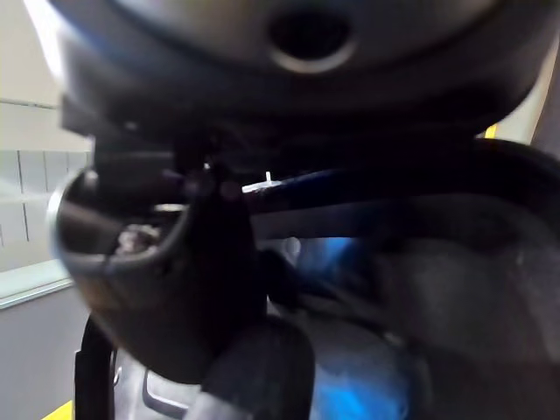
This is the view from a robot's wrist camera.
Question: Tell me how far into the scene point (352, 73) sits, measured from the camera. Give it in cm. Number only.
Answer: 3.9

Question: how far behind point (542, 170), depth-wise, is point (384, 203)? Give it in cm. Number only.
Answer: 5.6

Question: How far does the camera sit from point (345, 332)? Give it in cm. Number only.
Answer: 11.7

Question: What's the depth to point (291, 171)? Give it in cm. Number only.
Answer: 7.2

Question: For the log: distance between point (352, 73) and point (291, 171)? Give it in cm. Number only.
Answer: 3.6

Question: How much is the distance from point (384, 203) to point (441, 297)? Give it in cm. Number only.
Answer: 4.3

Question: Estimate the distance between the camera and point (441, 297). Give it in cm. Number only.
Answer: 10.3

